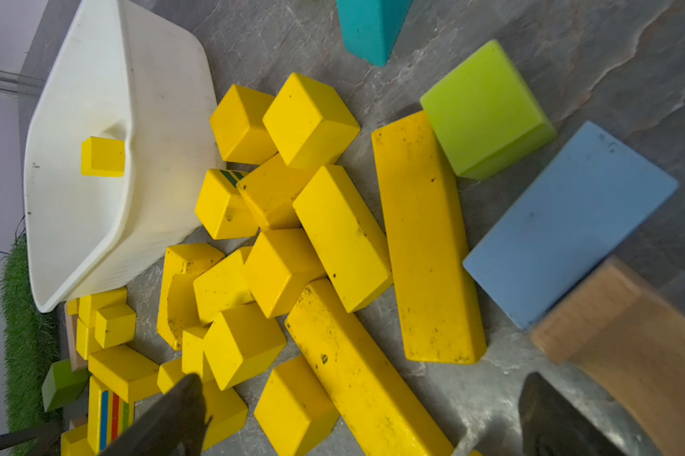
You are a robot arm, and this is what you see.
### If you read the photo like a line of Hebrew text, does the green cube at 490,124 come after or before the middle?
Before.

### If the image were cropped to keep only x < width / 2, would the blue block at 599,190 be cut out?
Yes.

### Along the image's horizontal, which way should someone push the yellow cube at 308,120 to move it toward the green cube at 490,124, right or left?
Right.

### Sweeping across the picture rightward, which of the yellow cube at 308,120 or the blue block at 599,190 gets touched last?
The blue block.

### Would a depth camera at this viewpoint give the blue block at 599,190 a greater depth reading than the yellow cube at 308,120?
No.

### By the rule that equal-sized things look smaller with distance, which of two equal-sized objects at these positions would seem largest, the yellow cube at 308,120 or the blue block at 599,190?
The blue block.

